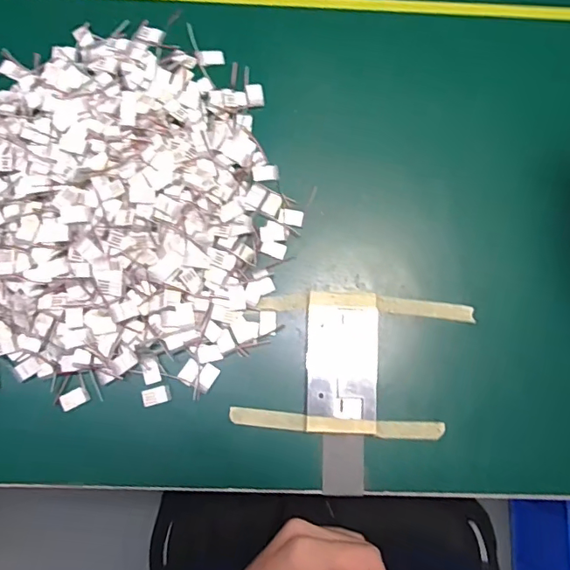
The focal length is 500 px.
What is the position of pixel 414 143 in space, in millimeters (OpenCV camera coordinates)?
(109, -119, 431)

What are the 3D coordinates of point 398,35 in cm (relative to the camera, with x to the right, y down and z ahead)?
(9.7, -21.7, 44.4)

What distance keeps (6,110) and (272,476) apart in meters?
0.338

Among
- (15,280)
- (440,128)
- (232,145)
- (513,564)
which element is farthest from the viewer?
(513,564)

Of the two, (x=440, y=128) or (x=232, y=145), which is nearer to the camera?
(x=232, y=145)

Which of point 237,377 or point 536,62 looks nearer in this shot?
point 237,377

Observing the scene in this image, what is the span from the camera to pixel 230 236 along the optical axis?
1.251ft

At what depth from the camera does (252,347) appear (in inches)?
14.54

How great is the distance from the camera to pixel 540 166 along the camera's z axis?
425 mm

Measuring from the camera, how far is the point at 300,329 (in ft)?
1.217

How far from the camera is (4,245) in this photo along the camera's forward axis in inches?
13.98

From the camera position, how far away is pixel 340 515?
45.9 centimetres

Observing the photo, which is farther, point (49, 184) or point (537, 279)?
point (537, 279)

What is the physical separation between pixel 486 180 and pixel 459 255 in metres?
0.066

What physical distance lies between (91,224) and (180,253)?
6.6 cm

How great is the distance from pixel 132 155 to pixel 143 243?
69 mm

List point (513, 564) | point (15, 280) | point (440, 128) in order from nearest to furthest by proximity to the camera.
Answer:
point (15, 280), point (440, 128), point (513, 564)

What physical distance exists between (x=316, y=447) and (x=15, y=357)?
0.224 metres

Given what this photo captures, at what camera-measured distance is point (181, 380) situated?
360 millimetres

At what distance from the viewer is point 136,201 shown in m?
0.363

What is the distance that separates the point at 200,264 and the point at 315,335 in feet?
0.322

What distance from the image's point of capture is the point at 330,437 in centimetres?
35.7

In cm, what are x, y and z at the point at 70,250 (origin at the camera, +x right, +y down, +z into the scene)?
(-15.3, -2.4, 35.5)
